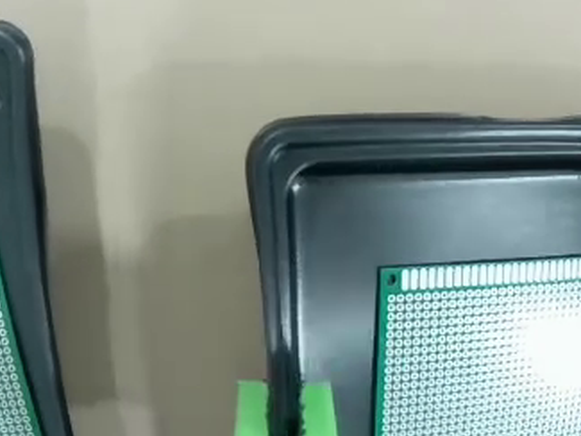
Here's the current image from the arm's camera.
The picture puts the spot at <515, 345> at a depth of 168 millimeters.
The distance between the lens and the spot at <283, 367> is 130 millimeters.
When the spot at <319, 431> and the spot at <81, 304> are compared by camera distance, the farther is the spot at <81, 304>.
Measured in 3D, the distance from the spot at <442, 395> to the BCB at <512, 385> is 21 millimeters.
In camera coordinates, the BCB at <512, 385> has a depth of 170 millimeters.
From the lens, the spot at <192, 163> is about 160 millimeters away.
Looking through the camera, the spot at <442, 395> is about 168 millimeters away.
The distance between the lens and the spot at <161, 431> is 169 millimeters.
